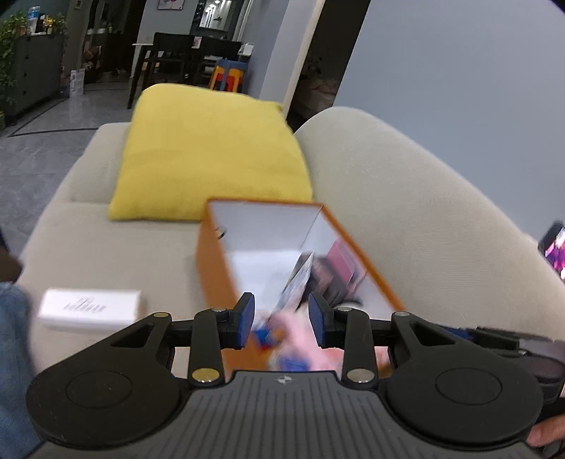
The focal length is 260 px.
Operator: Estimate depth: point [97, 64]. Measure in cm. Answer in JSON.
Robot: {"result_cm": 276.6}
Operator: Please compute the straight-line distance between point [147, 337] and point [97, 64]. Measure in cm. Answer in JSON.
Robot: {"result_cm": 492.4}
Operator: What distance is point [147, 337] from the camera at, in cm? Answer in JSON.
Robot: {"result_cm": 8.0}
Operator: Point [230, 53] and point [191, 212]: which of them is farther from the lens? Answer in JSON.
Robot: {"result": "point [230, 53]"}
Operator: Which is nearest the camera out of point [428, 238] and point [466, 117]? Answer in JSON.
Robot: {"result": "point [428, 238]"}
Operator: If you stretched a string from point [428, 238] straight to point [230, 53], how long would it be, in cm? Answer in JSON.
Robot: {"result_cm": 250.7}
